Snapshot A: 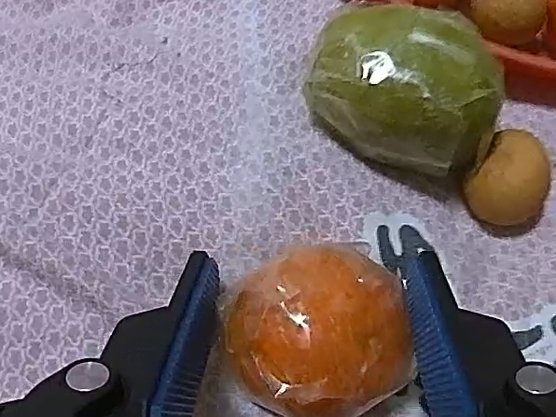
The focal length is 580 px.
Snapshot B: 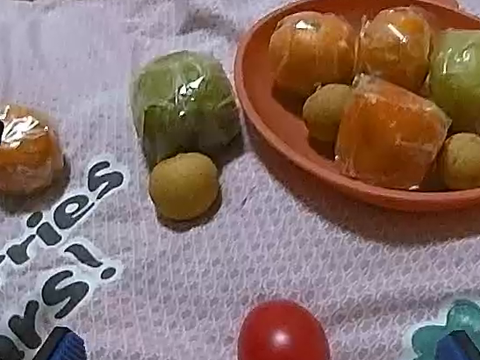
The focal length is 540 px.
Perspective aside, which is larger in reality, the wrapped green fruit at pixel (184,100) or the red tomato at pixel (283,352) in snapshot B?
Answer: wrapped green fruit
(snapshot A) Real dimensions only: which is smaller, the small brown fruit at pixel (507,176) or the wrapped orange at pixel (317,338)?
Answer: small brown fruit
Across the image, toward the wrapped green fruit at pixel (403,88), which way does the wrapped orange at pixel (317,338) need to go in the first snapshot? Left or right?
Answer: right
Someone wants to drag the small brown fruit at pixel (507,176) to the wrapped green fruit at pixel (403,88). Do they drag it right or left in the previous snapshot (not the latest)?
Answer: left
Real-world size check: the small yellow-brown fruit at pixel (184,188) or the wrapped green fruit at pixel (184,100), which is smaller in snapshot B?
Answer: small yellow-brown fruit
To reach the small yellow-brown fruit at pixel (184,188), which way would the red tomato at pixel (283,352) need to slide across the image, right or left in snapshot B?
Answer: left
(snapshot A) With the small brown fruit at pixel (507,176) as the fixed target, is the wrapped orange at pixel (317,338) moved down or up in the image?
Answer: up
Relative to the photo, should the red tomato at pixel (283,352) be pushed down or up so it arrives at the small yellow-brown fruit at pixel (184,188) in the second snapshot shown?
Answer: up
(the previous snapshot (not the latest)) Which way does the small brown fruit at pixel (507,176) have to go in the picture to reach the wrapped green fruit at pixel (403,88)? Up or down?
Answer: up
